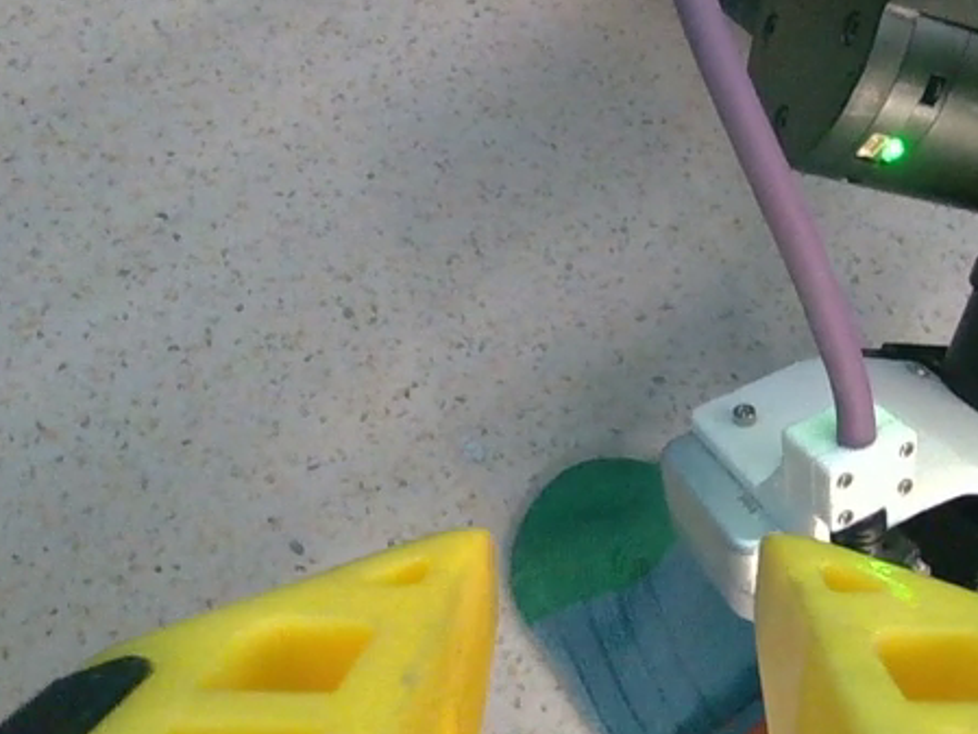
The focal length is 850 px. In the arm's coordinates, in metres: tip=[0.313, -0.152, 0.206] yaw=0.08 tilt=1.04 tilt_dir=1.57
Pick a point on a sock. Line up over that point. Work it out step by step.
Sock: at (639, 634)
Going straight down, the gripper lands at: (538, 722)
Error right in the picture ≈ 0.030 m
Error up in the picture ≈ 0.025 m
Picture right, in the arm's axes = (cos(yaw), sin(yaw)) = (cos(0.08), sin(0.08)) = (0.997, 0.080)
Picture up, in the arm's axes = (-sin(yaw), cos(yaw)) = (-0.080, 0.997)
Move = error right × picture right + error up × picture up = 0.030 × (0.997, 0.080) + 0.025 × (-0.080, 0.997) = (0.028, 0.027) m
Target = tip + move = (0.313, -0.152) + (0.028, 0.027) = (0.341, -0.125) m
Length of the move = √(0.028² + 0.027²) = 0.039 m
Lined up already (within 0.02 m)? 0.039 ≥ 0.02, so no
